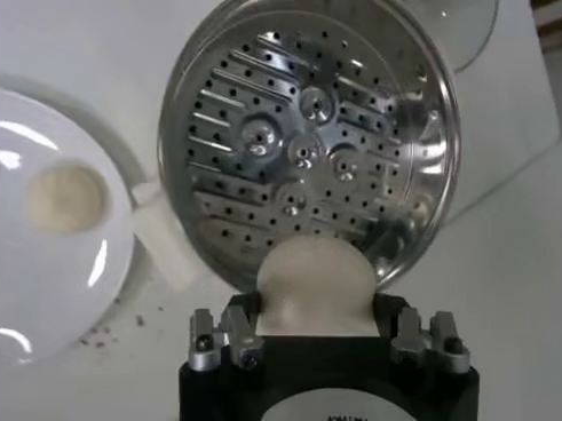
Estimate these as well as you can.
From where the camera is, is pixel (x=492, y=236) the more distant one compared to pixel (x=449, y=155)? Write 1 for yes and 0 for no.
1
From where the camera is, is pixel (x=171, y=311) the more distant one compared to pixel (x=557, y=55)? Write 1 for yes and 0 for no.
0
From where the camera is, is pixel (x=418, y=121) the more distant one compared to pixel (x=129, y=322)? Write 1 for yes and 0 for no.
0
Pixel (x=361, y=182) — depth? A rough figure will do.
That's 0.43 m.
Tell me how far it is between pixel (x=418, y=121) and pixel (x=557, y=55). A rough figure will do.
1.03 m
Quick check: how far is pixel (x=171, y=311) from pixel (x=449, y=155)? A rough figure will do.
Looks like 0.41 m.
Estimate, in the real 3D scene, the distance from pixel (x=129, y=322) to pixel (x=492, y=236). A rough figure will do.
Roughly 0.66 m in a straight line.
